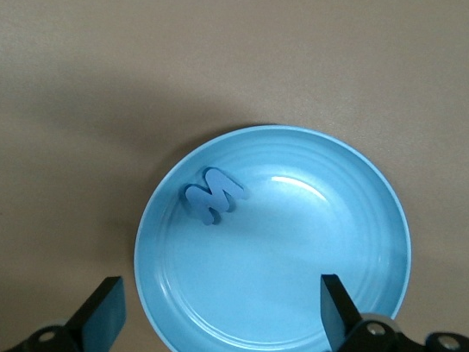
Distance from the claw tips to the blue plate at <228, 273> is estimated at 0.098 meters.
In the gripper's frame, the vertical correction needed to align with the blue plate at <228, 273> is 0.040 meters down.
